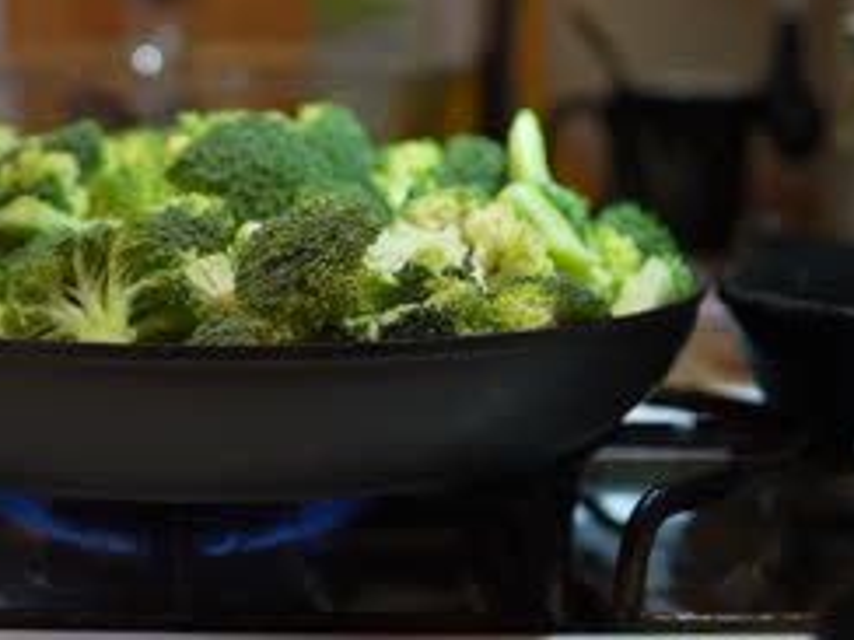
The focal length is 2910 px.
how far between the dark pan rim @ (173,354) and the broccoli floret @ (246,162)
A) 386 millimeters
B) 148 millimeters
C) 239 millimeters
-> B
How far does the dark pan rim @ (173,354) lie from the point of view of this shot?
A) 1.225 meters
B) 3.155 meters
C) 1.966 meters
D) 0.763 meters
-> D
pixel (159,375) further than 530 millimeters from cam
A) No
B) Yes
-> B
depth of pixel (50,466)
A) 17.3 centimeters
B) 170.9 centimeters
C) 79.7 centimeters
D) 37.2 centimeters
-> C
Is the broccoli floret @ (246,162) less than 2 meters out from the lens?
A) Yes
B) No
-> A
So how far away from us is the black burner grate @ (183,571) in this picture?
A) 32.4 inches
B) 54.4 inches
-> A
